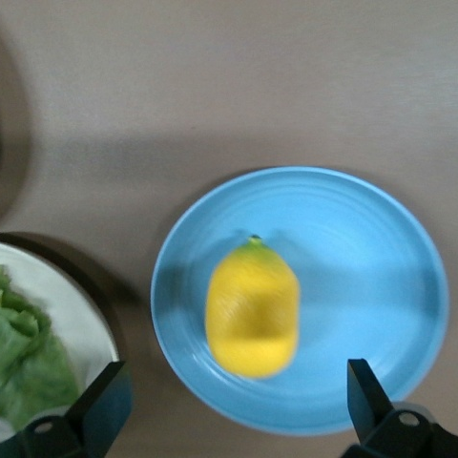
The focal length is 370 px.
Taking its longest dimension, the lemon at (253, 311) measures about 8.6 cm.
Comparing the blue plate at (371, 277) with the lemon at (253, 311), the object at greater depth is the blue plate.
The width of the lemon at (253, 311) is 5.5 cm.
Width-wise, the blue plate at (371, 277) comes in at 19.3 cm.
